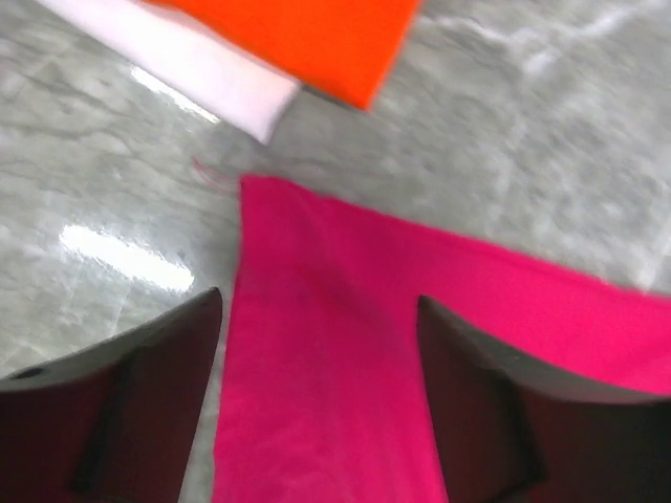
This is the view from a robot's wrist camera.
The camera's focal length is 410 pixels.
What is the distance between pixel <98, 264> and pixel <113, 27>, measured point to point? Give it in centimetres. Answer in JSON. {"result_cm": 10.3}
Could you estimate how far pixel <365, 213> is from the camera? Give it in centimetres. Answer in JSON. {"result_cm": 21.2}
Tell me how far into the scene pixel <212, 21> sits, measured from the camera. Give it in centimetres. Answer in JSON. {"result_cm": 14.7}
distance camera pixel <447, 102>
Give it in centimetres. Answer in JSON. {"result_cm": 20.6}
does the camera sit more than 41 cm from pixel <98, 264>
Answer in JSON. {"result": false}
